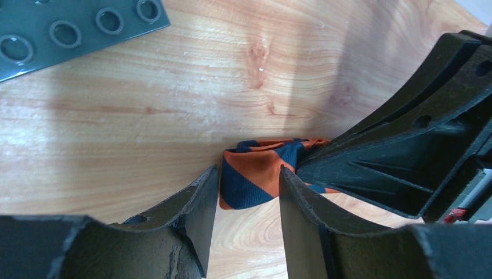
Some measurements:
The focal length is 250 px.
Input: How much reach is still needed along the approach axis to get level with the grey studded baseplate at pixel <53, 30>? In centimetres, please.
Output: 0.6 centimeters
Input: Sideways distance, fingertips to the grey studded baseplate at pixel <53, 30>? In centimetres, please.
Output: 6.9 centimeters to the left
